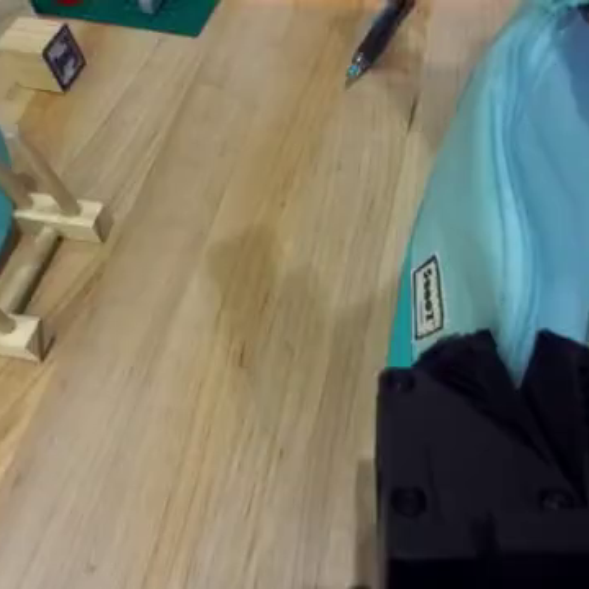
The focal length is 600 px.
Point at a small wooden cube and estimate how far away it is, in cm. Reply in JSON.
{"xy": [38, 48], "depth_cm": 33.7}
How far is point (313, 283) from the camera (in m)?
0.291
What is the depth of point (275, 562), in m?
0.229
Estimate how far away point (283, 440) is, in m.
0.252
